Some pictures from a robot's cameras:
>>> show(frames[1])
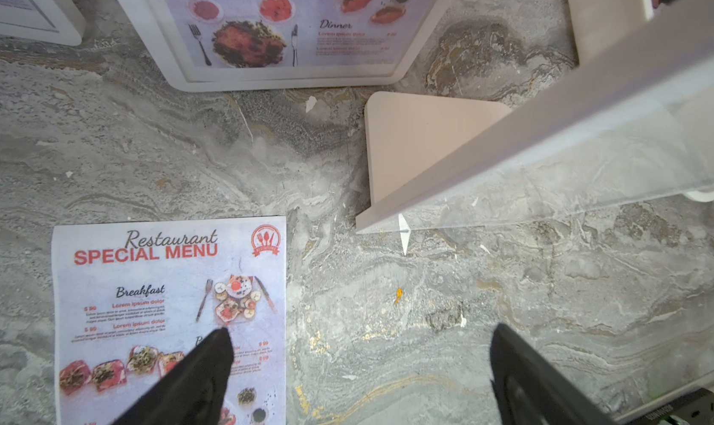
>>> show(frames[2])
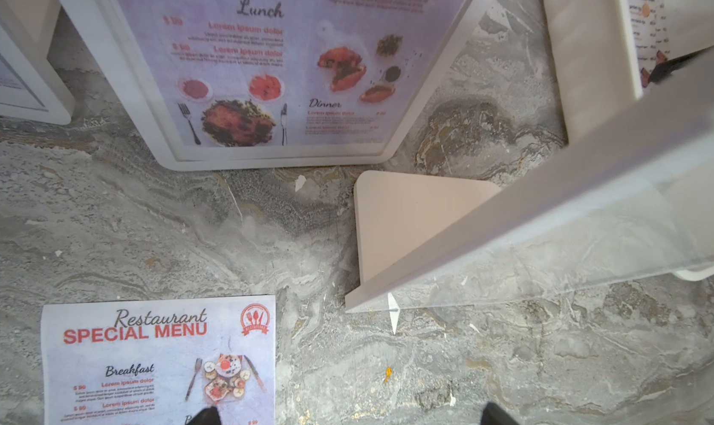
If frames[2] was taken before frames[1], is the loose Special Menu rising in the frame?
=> Yes.
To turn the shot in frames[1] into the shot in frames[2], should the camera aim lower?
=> No.
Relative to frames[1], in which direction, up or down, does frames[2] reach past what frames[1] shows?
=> Up.
